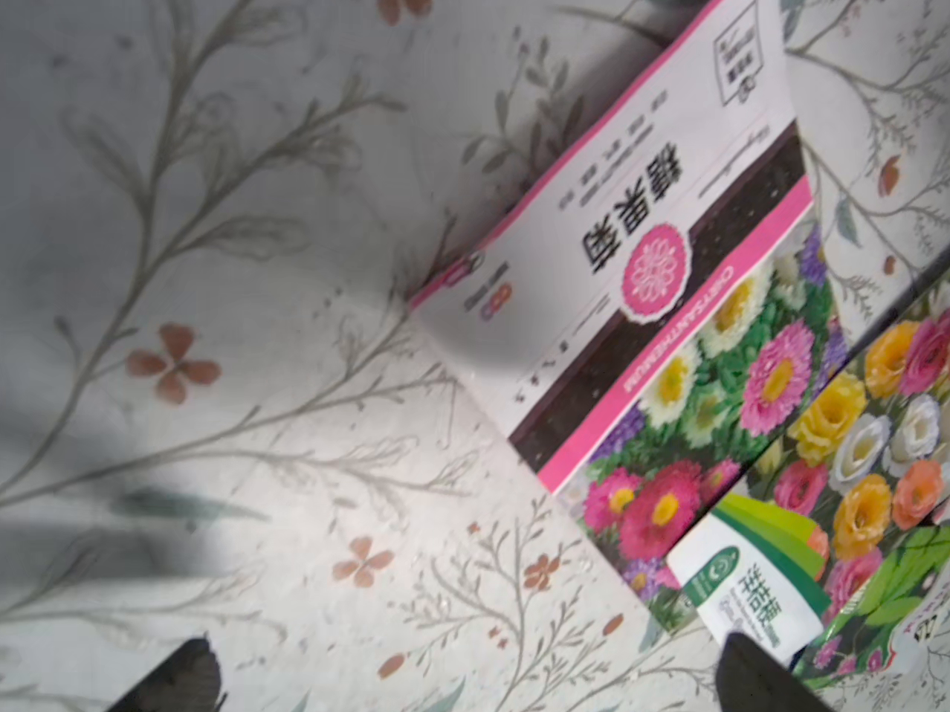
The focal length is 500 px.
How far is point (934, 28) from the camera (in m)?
0.147
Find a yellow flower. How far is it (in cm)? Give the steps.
Location: (822, 428)
Endpoints: (799, 454), (862, 383)
Apparent size = sqrt((862 - 799)^2 + (454 - 383)^2) = 95 px
Physical size ≈ 3.6 cm
Depth = focal length * physical size / apparent size = 500 * 3.6 / 95 = 18.9 cm
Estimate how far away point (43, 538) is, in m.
0.093
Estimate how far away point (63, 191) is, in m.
0.078
